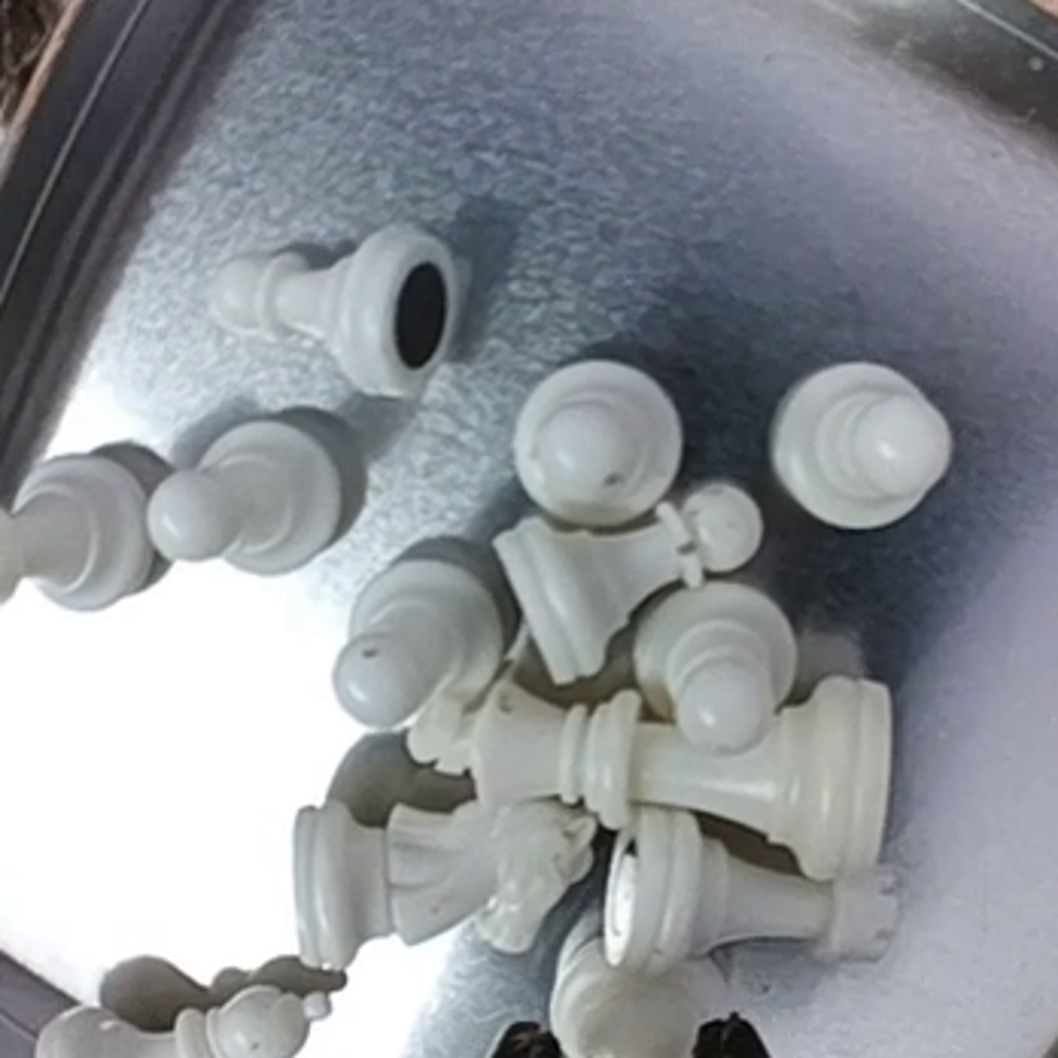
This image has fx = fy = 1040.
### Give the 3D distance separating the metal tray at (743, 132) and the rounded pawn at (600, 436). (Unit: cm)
3.5 cm or so.

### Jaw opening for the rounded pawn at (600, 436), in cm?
My estimate is 1.6 cm.

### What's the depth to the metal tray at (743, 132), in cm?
10.0 cm, roughly.

